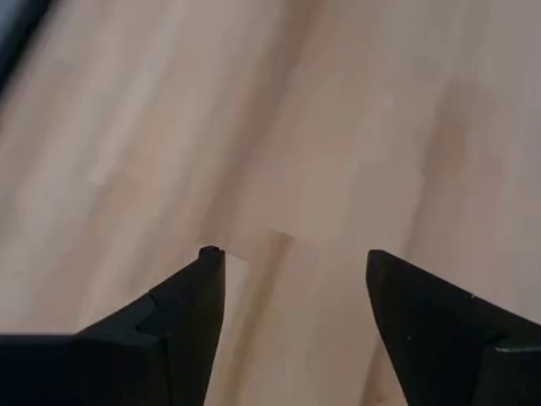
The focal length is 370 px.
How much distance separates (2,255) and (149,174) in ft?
0.437

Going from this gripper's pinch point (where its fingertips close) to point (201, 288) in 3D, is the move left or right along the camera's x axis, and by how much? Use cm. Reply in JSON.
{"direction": "left", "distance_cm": 2.5}

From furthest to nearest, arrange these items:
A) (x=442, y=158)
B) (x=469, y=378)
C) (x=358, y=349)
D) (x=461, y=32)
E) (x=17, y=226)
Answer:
(x=17, y=226), (x=461, y=32), (x=442, y=158), (x=358, y=349), (x=469, y=378)

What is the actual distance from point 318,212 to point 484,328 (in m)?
0.184

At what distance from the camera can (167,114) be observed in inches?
11.60

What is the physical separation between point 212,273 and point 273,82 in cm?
22.5

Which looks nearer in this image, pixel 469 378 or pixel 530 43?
pixel 469 378

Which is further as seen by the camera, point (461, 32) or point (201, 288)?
point (461, 32)

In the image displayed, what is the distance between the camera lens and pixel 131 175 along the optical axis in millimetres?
283

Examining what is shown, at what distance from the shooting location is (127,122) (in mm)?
300

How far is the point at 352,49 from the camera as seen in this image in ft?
0.910

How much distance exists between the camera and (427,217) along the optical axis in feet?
0.753

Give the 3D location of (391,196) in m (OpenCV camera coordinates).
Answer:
(0.079, -0.004, 0.238)

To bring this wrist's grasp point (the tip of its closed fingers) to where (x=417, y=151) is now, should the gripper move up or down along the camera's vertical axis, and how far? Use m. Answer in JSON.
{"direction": "up", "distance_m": 0.054}

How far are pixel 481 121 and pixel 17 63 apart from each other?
405 millimetres

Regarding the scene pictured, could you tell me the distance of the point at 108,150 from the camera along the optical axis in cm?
29.5

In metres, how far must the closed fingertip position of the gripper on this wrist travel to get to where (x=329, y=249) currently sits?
0.130

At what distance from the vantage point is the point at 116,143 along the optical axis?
11.62 inches

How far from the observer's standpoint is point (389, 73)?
0.264 m

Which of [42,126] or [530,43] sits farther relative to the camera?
[42,126]

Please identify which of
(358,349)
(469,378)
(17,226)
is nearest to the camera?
(469,378)

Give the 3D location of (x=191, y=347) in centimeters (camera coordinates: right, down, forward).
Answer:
(-1.6, 2.9, 7.2)

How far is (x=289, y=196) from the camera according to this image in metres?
0.252

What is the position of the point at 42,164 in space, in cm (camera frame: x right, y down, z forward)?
(-19.1, -3.2, 30.3)

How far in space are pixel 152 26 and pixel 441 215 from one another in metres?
0.289

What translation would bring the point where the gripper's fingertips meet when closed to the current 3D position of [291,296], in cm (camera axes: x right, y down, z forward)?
(0.3, 3.9, 12.3)

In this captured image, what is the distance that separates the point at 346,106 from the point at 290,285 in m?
0.133
